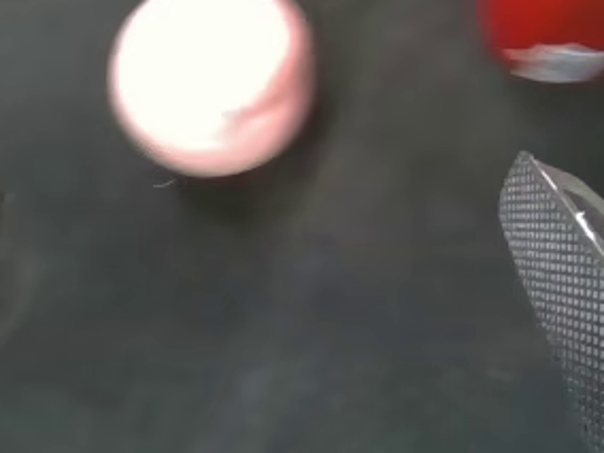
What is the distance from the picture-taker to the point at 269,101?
22.7 centimetres

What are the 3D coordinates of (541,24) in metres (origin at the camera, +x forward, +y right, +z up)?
(0.221, 0.072, 0.062)

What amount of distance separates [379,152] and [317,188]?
26 mm

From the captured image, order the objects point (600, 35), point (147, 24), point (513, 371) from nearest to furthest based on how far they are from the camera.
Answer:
point (600, 35), point (147, 24), point (513, 371)

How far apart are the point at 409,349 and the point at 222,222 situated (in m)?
0.08

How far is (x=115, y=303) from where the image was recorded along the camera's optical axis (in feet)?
0.87

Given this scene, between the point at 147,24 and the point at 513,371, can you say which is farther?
the point at 513,371

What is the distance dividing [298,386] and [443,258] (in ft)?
0.23

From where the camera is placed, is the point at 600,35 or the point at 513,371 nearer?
the point at 600,35

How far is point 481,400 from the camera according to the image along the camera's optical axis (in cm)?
25.5

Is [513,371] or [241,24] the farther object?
[513,371]

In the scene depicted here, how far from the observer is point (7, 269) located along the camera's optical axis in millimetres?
268

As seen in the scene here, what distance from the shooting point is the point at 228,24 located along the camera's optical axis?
0.23 m

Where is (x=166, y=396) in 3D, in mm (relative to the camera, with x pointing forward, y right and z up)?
(261, -52, -65)

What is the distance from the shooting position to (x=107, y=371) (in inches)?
10.34

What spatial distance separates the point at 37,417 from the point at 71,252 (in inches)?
2.63

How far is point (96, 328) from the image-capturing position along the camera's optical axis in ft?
0.87

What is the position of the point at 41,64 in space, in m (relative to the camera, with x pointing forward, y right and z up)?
(0.272, -0.108, 0.067)

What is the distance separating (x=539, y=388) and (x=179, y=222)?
14.1cm

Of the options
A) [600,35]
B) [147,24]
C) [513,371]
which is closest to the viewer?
[600,35]

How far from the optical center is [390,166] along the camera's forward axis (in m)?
0.26

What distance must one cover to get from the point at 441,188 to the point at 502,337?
0.06 metres

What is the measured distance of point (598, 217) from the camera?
108 millimetres
